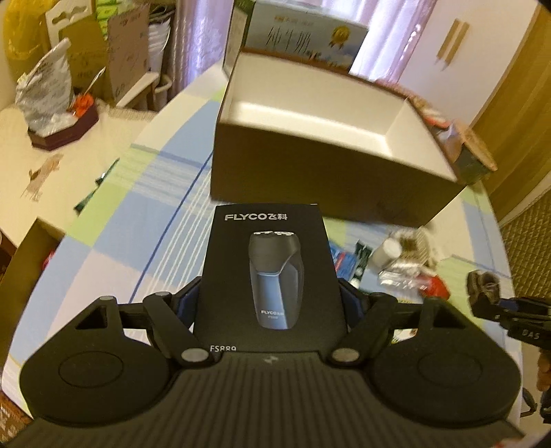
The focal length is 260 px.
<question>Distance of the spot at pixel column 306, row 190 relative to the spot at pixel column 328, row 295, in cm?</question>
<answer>Roughly 20.4 cm.</answer>
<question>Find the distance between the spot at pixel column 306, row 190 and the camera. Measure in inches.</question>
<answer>11.8 in.</answer>
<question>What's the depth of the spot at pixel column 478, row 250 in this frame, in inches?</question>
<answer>About 15.4 in.</answer>
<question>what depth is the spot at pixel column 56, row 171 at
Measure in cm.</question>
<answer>The depth is 58.2 cm.</answer>
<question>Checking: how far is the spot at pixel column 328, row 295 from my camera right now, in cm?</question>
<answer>It's roughly 10.9 cm from the lens.</answer>
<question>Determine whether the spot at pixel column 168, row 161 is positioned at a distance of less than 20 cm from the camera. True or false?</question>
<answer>false</answer>
